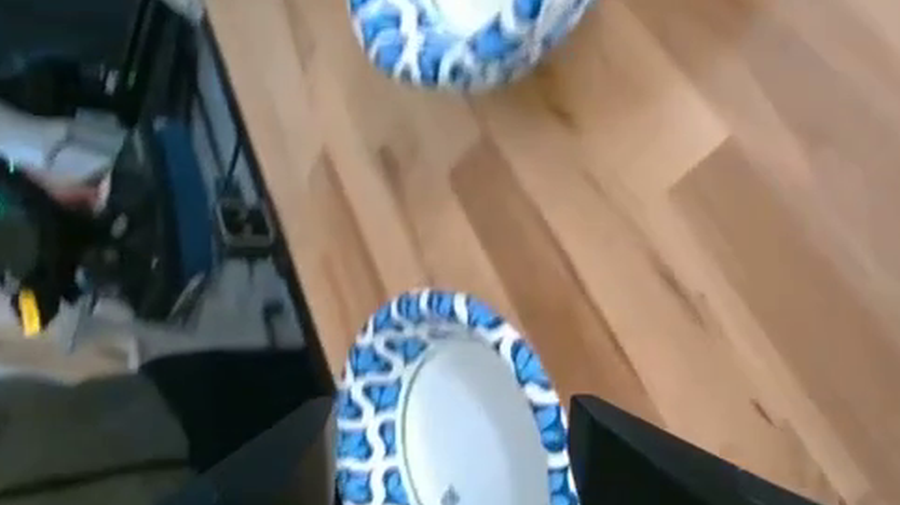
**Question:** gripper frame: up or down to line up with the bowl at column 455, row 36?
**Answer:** up

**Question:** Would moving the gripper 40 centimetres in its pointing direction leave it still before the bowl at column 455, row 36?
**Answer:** no

